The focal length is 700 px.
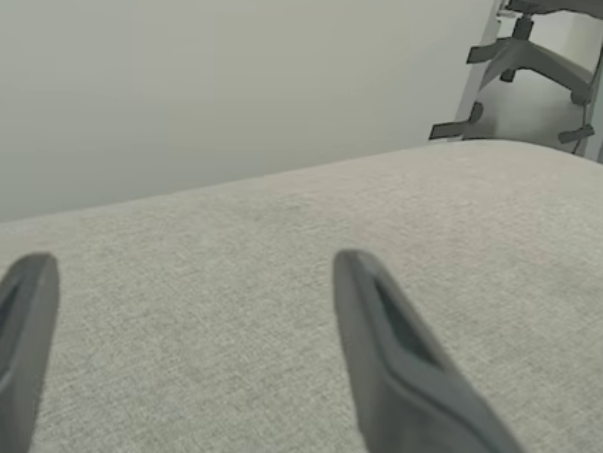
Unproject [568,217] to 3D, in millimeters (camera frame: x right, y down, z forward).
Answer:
(164, -6, 471)

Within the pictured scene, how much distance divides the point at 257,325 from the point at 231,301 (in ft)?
0.059

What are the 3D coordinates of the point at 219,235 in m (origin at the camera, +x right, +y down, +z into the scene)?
(-0.041, 0.004, 0.344)

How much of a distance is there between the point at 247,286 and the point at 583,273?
196 millimetres

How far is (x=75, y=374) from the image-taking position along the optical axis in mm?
228

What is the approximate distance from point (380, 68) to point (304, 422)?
52.3cm

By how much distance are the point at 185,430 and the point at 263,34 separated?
42.8 centimetres

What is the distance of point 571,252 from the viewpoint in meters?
0.425

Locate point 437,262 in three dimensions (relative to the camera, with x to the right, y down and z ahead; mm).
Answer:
(68, 18, 375)

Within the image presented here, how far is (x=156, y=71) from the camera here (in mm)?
524

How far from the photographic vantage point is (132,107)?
0.523 m

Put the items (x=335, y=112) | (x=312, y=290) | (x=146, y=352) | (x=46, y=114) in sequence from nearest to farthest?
(x=146, y=352) → (x=312, y=290) → (x=46, y=114) → (x=335, y=112)

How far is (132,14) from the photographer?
19.11 inches

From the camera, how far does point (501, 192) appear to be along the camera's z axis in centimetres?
48.8

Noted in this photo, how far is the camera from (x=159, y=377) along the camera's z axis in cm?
23.7

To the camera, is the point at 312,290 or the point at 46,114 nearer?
the point at 312,290

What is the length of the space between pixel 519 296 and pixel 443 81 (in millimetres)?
465

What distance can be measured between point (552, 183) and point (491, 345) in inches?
9.76

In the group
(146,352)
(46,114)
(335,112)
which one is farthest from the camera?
(335,112)

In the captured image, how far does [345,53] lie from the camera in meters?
0.661

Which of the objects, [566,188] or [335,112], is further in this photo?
[335,112]

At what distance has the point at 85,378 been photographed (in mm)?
227
